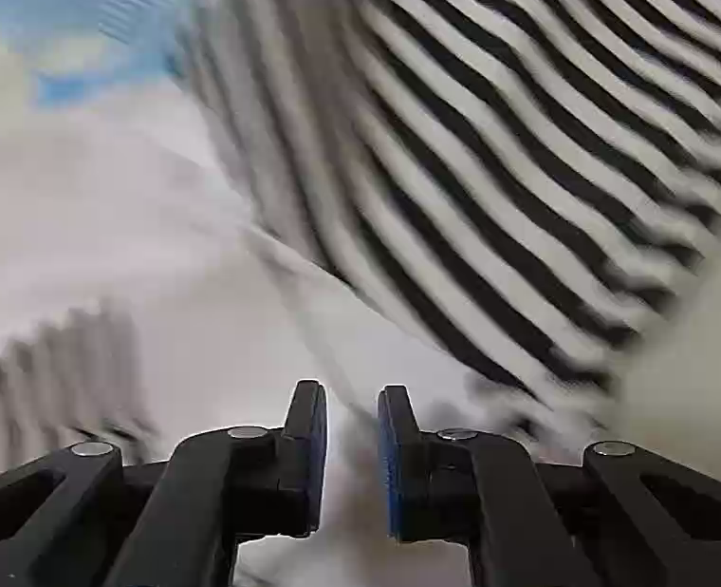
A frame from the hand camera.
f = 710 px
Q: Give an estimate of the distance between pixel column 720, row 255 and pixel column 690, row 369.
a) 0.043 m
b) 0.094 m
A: a
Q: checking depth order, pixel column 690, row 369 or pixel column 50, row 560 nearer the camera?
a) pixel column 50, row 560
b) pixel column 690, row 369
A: a
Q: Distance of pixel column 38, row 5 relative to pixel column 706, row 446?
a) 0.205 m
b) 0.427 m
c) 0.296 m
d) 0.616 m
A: b
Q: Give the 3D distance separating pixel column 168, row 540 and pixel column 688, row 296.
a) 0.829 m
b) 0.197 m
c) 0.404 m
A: b
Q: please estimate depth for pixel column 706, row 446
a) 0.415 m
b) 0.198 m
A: b
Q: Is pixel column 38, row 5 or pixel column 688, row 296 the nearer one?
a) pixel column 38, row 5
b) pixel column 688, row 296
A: b
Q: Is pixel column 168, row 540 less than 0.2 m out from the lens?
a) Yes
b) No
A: a
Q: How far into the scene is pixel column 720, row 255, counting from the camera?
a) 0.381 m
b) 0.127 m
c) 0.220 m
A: c
